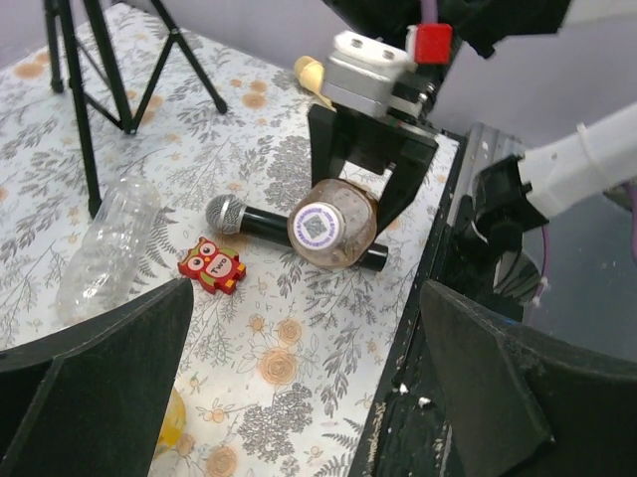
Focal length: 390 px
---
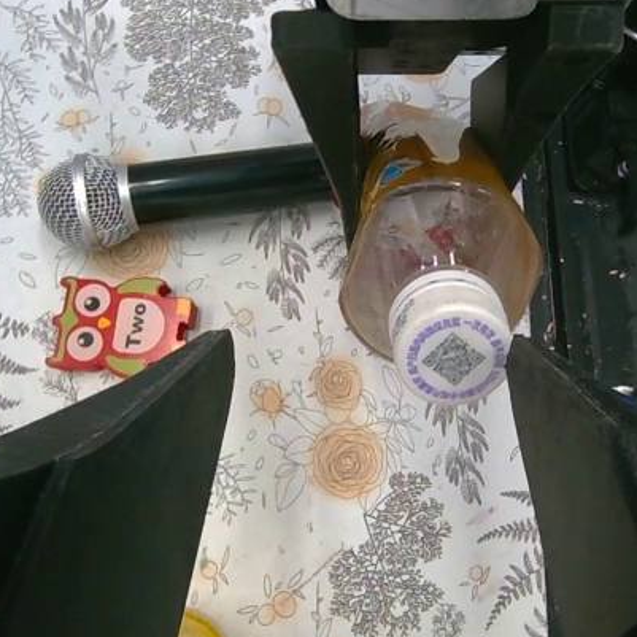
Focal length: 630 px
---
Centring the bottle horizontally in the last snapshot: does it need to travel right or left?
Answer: Left.
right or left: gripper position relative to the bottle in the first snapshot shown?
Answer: Right.
